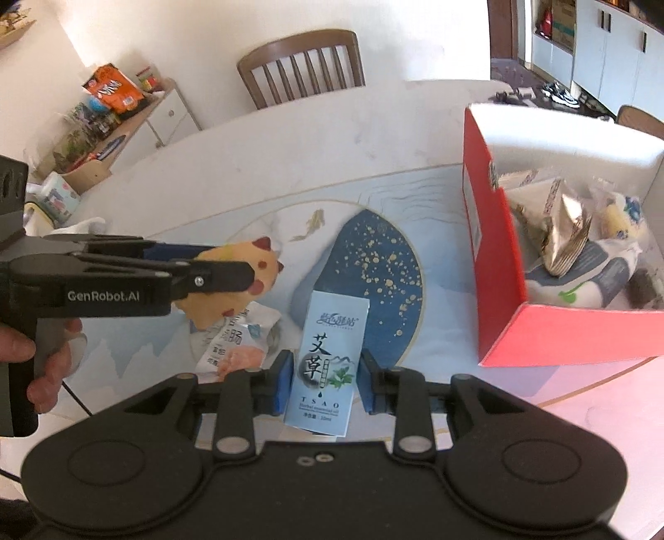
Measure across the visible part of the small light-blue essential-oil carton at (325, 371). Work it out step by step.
True size ≈ 6.0 cm
Endpoints: (314, 432), (340, 295)
Apparent size = √((340 − 314)² + (432 − 295)²) = 139 px
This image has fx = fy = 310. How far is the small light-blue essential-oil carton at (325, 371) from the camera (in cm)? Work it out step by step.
Distance = focal length × true size / apparent size = 310 × 6.0 / 139 = 13.4 cm
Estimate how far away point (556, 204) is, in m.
0.182
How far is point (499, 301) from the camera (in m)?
0.165
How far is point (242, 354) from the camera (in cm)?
24.5
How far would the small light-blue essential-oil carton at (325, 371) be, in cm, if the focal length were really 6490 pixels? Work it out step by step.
Distance = focal length × true size / apparent size = 6490 × 6.0 / 139 = 280.1 cm
